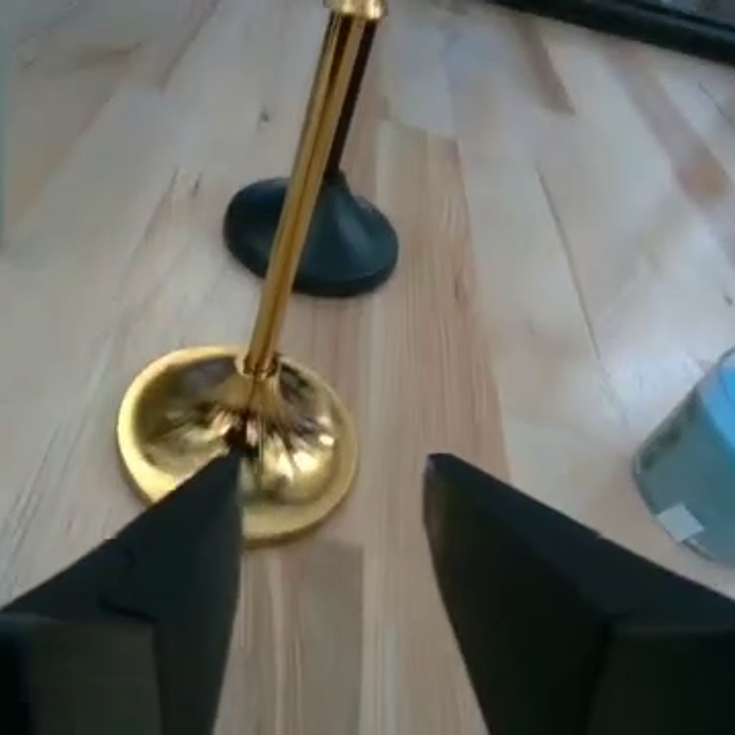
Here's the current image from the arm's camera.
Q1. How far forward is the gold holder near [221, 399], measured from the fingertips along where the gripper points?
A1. approx. 7.1 centimetres

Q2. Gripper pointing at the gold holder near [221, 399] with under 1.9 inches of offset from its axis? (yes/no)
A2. yes

